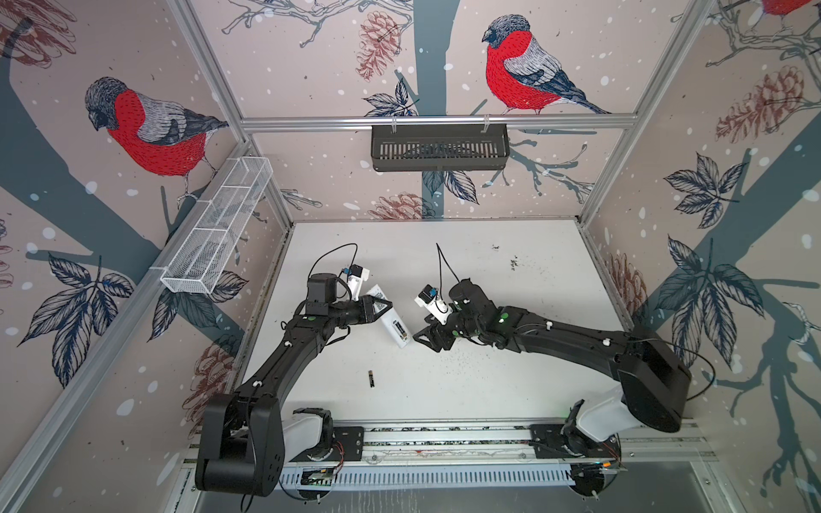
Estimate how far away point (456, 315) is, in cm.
71.7
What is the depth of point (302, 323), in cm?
62.6
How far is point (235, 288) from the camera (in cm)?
96.8
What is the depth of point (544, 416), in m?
0.793
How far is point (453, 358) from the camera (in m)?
0.887
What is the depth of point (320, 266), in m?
0.675
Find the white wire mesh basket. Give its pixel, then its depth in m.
(198, 267), 0.720 m
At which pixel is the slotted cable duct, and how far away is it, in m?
(343, 477), 0.711 m
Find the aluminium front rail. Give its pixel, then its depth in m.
(427, 443), 0.761 m
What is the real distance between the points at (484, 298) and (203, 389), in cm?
76.4
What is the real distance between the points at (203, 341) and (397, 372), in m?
0.526
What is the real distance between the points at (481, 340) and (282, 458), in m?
0.384
